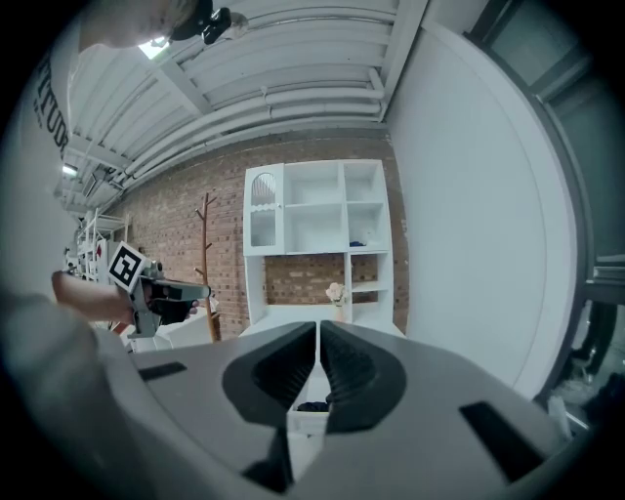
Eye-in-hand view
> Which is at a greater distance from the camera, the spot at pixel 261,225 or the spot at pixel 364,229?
The spot at pixel 364,229.
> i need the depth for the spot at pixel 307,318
Around 103.4 cm.
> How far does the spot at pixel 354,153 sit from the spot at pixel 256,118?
The distance is about 97.9 cm.
